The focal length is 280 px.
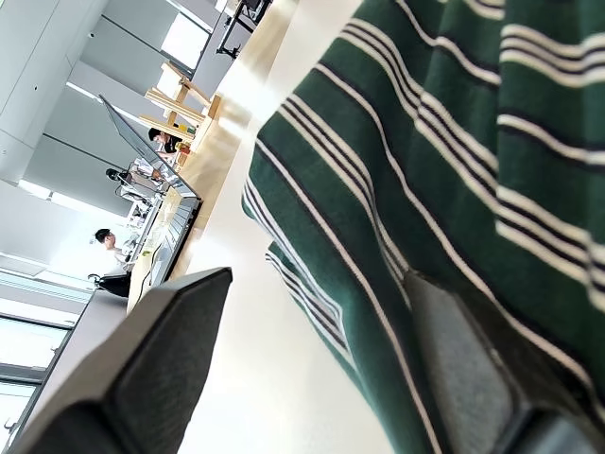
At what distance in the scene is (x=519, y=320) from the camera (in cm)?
7.8

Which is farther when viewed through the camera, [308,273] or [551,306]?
[308,273]

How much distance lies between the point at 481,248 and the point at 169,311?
0.293ft

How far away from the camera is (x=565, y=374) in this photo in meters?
0.068

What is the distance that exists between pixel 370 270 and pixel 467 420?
0.154 feet

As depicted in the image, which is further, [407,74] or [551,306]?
[407,74]

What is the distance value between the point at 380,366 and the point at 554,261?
0.180ft

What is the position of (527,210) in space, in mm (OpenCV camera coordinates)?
(61, -10, 80)

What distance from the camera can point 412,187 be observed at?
11.0 cm

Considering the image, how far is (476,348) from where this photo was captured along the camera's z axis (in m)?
0.060

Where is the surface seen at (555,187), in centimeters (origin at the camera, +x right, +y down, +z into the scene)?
(6.7, -1.6, 7.8)

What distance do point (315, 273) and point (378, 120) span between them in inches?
2.73

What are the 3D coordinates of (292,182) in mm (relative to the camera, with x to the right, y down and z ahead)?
(-6, -25, 110)

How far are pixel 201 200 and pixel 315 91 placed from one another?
19.05 inches

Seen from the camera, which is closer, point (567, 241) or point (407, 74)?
point (567, 241)

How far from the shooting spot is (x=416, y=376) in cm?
8.1

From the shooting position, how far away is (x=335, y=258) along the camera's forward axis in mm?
98

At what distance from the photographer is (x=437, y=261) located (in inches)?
3.80

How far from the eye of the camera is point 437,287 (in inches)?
2.87

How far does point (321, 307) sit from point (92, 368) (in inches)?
2.81

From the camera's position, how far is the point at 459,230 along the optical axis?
9.5 centimetres
